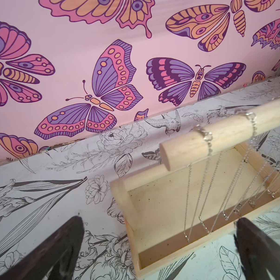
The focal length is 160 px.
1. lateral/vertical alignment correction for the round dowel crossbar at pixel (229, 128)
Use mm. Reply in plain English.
45 mm right and 47 mm up, roughly.
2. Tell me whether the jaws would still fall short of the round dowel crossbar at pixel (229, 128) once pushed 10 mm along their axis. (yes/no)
Yes.
